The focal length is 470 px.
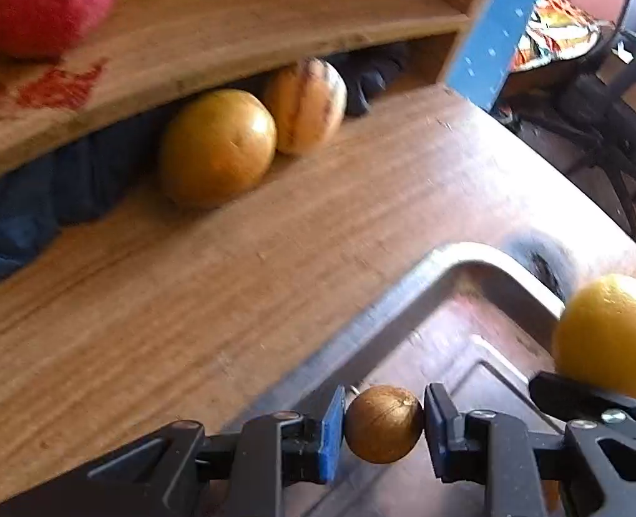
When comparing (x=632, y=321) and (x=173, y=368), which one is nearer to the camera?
(x=632, y=321)

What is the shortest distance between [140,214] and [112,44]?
9.0 cm

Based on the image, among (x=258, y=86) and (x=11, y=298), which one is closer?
(x=11, y=298)

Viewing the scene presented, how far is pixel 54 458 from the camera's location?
151 millimetres

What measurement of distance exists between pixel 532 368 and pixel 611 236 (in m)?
0.147

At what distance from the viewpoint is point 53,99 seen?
171mm

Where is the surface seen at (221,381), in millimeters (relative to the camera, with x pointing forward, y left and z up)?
(185, 41, -50)

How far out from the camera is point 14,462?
0.477 ft

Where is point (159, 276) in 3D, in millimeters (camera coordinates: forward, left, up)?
(209, 75, -8)

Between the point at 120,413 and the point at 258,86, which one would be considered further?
the point at 258,86

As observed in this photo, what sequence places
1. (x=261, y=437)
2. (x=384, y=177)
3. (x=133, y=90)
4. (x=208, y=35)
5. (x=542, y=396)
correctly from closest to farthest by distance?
(x=261, y=437) < (x=542, y=396) < (x=133, y=90) < (x=208, y=35) < (x=384, y=177)

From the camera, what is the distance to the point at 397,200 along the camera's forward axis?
0.871 feet

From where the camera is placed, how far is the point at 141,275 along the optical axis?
208mm

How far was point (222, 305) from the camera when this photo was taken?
206 mm

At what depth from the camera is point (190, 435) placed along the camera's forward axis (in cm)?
9.2

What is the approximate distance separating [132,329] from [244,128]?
10.4 centimetres

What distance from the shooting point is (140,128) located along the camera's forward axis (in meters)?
0.210

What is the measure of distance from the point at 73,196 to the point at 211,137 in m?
0.076

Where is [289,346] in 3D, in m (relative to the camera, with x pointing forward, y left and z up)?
(0.200, 0.013, -0.038)

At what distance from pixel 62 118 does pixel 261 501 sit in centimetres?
16.9

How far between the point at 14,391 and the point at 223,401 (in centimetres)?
9.6

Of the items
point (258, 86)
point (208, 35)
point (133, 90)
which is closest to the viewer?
point (133, 90)

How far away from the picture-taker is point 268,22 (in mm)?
234
